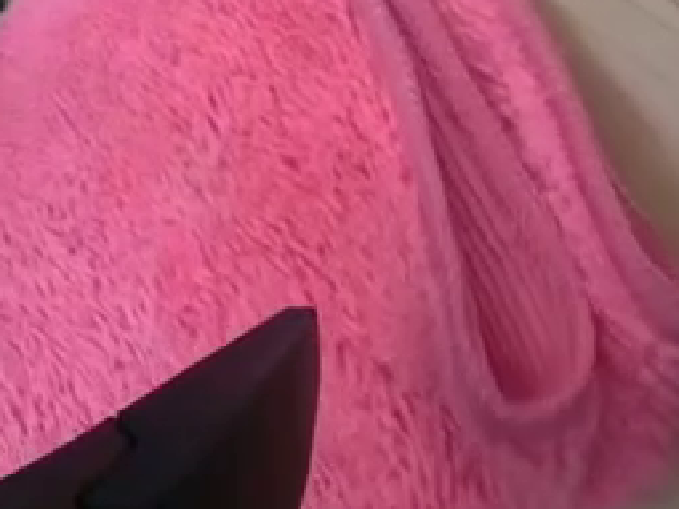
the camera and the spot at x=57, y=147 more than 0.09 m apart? yes
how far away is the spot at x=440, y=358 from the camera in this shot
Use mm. 128 mm
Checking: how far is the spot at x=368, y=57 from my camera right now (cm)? 13.9 cm
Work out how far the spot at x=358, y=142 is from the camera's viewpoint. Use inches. 5.5 in
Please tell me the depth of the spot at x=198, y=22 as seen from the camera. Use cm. 16.6 cm
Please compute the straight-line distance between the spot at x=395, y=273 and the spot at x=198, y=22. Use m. 0.067 m
